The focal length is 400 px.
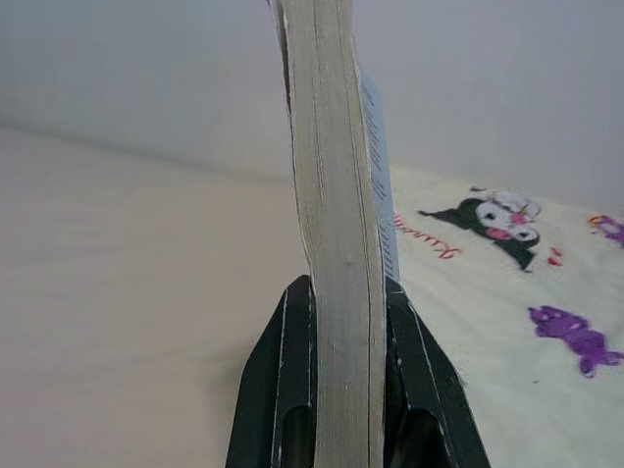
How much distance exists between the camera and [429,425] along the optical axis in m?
0.07

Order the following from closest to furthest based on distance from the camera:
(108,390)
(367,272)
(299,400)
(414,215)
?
1. (299,400)
2. (367,272)
3. (108,390)
4. (414,215)

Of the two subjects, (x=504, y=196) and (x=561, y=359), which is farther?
(x=504, y=196)

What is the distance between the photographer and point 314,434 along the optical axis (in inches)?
2.75

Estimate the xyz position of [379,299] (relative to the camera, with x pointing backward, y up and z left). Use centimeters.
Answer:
(-8.5, -1.4, -1.4)

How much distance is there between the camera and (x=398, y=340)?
0.08 m

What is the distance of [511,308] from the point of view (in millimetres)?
504

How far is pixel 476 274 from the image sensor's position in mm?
570

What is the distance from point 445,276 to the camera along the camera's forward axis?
1.813 feet

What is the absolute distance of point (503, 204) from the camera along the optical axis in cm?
78.4

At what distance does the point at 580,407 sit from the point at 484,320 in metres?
0.13

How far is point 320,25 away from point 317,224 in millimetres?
54

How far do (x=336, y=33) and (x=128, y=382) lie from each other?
37.8 centimetres

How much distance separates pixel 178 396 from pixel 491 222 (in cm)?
60.7

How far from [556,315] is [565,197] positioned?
1.431ft

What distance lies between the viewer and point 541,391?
0.38 meters

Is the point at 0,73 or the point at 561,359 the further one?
the point at 0,73

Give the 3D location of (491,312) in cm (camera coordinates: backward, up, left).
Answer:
(-49.0, -9.7, -22.2)

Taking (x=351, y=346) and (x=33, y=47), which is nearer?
(x=351, y=346)

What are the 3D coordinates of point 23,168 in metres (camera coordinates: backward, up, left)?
(-0.801, 0.133, 0.584)

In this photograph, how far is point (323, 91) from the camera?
10.4 centimetres

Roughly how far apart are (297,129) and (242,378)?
0.06 metres

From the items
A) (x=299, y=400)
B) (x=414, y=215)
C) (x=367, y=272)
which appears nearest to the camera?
(x=299, y=400)
